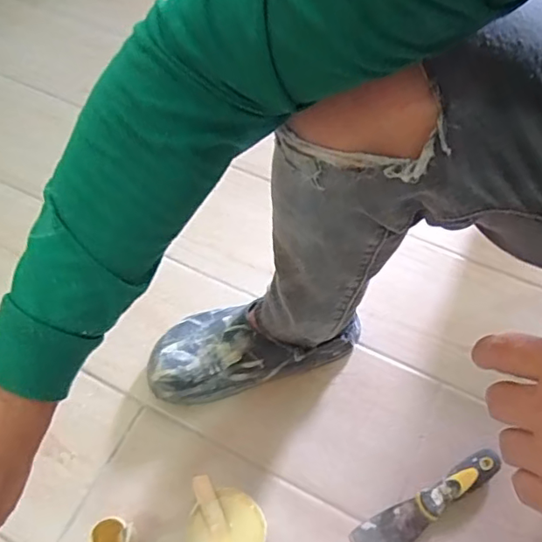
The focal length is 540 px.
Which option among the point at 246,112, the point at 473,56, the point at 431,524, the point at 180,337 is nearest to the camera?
the point at 473,56

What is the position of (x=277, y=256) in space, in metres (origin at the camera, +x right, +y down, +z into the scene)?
(0.007, -0.015, 0.538)

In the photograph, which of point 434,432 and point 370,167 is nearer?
point 370,167

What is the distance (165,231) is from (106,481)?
422mm

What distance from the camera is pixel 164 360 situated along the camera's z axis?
2.197ft

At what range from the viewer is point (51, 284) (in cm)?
30.6

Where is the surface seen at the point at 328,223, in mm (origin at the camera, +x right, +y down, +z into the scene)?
(45, -38, 424)

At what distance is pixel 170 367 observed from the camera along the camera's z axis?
66.1 centimetres

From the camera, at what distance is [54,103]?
0.919 metres

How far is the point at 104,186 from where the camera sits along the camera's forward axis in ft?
1.014

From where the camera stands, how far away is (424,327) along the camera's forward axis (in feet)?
2.433

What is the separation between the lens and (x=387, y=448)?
25.96 inches

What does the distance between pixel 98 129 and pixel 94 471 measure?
488 mm

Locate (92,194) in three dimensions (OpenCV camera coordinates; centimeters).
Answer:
(-10.3, -4.5, 31.0)

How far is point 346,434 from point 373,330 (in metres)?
0.145

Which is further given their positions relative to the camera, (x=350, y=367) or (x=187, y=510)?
(x=350, y=367)

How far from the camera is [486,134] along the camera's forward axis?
307mm

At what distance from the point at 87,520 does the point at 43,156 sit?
0.551 meters

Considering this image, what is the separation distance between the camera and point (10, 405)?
0.997ft

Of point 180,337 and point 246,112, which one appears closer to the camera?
point 246,112

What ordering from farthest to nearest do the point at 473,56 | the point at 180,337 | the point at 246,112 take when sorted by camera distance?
the point at 180,337 → the point at 246,112 → the point at 473,56

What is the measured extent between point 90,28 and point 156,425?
759mm

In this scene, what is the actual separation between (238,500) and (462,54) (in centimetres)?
50.9
